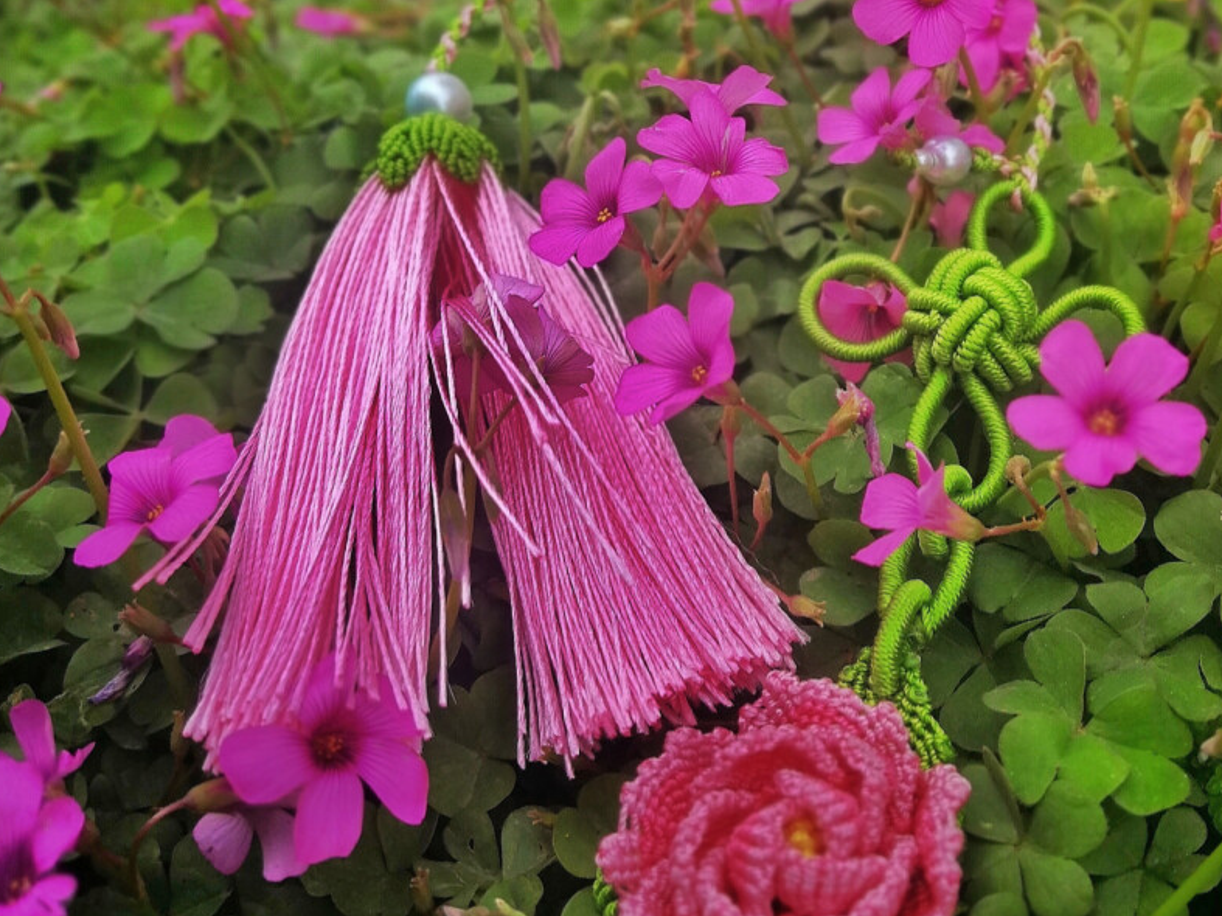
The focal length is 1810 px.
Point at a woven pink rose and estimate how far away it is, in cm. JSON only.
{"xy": [789, 868], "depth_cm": 22.0}
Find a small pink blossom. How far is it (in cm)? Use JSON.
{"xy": [331, 763], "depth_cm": 22.8}
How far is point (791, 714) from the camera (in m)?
0.240
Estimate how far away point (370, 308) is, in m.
0.268
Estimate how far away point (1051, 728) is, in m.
0.247
